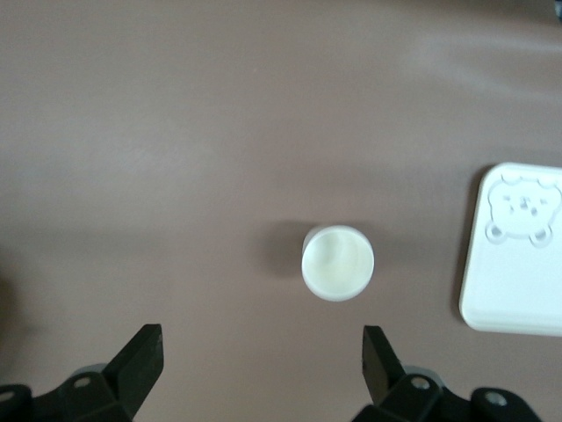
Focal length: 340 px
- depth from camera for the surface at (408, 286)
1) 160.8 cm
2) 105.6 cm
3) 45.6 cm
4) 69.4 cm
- 3) 45.6 cm
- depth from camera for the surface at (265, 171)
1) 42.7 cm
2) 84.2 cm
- 1) 42.7 cm
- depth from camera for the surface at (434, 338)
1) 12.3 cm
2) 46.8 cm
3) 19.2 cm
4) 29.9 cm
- 2) 46.8 cm
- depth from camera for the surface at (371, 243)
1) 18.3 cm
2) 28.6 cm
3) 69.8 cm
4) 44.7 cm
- 4) 44.7 cm
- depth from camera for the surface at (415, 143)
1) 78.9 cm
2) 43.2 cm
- 2) 43.2 cm
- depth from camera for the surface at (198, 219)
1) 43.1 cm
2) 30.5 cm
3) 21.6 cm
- 1) 43.1 cm
